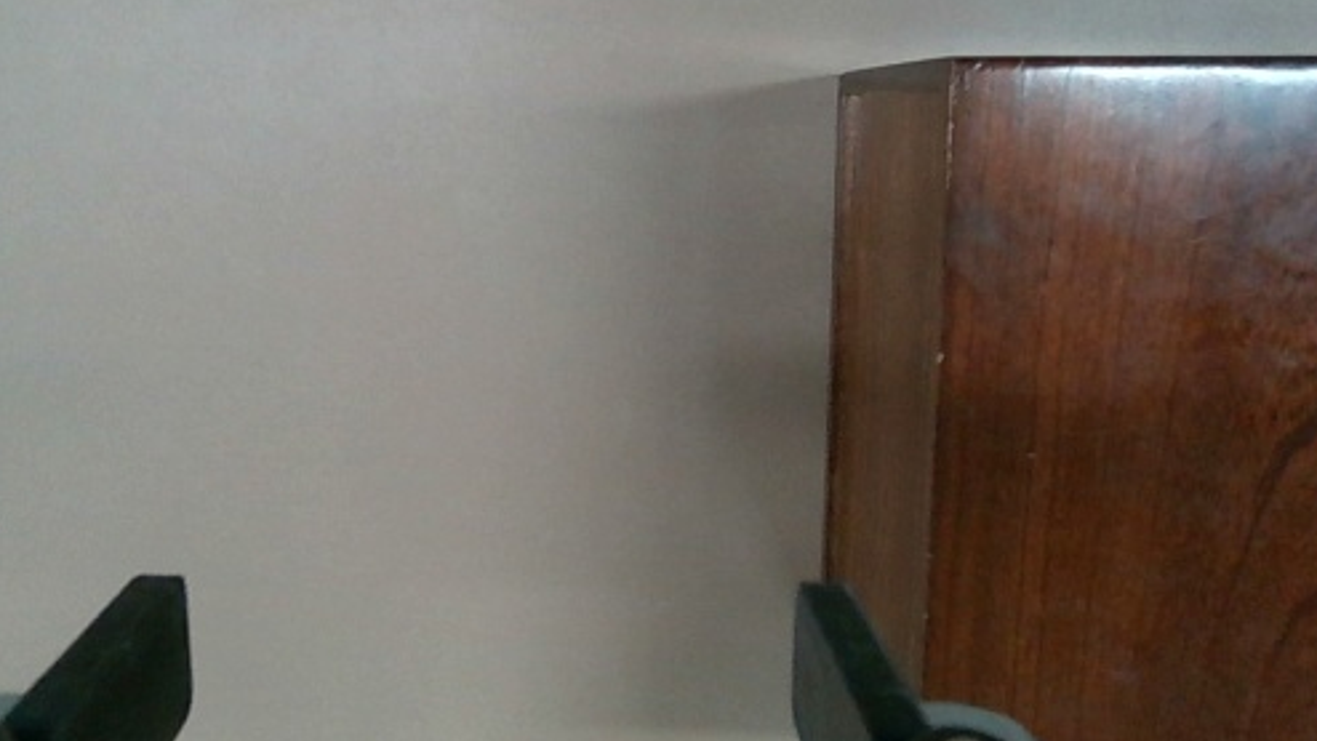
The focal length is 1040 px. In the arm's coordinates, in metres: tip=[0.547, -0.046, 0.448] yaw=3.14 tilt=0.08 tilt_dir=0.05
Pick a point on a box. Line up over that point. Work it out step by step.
Box: at (1134, 398)
Going straight down, the gripper lands at: (598, 280)
Gap right in the image ≈ 0.211 m
Gap up in the image ≈ -0.021 m
Image right, in the arm's axes = (cos(yaw), sin(yaw)) = (cos(3.14), sin(3.14)) = (-1.000, 0.002)
Image up, in the arm's axes = (-sin(yaw), cos(yaw)) = (-0.002, -1.000)
Move = gap right · image right + gap up · image up = 0.211 · (-1.000, 0.002) + (-0.021) · (-0.002, -1.000) = (-0.211, 0.021) m
Goal = tip + move = (0.547, -0.046) + (-0.211, 0.021) = (0.336, -0.025) m
Distance to move = √((-0.211)² + 0.021²) = 0.212 m
Lined up to begin with (within 0.02 m)? 0.212 ≥ 0.02, so no
